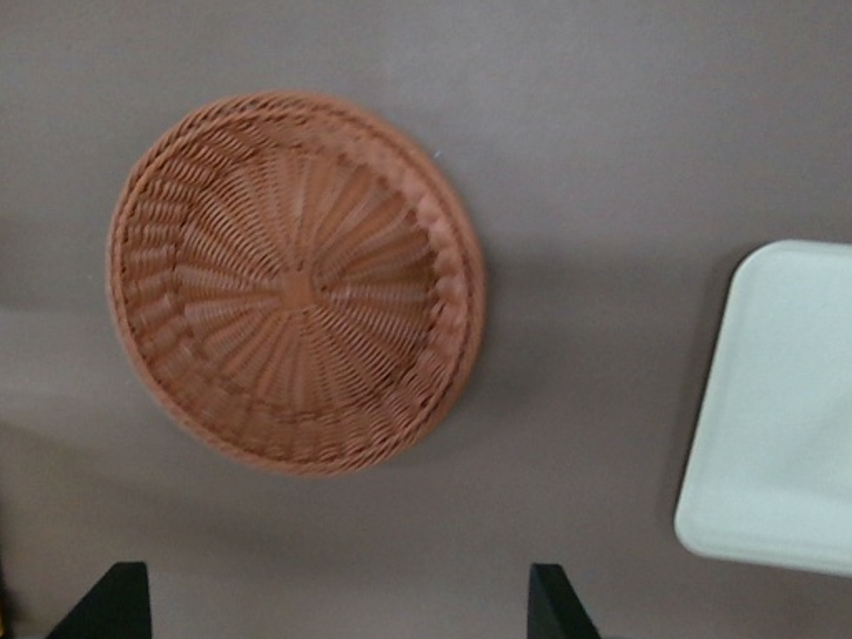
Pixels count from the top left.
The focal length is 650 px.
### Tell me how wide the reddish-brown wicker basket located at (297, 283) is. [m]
0.294

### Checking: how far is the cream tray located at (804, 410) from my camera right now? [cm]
50.2

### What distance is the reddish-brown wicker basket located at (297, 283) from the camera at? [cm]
52.6

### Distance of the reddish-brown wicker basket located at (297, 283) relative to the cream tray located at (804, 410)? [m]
0.414

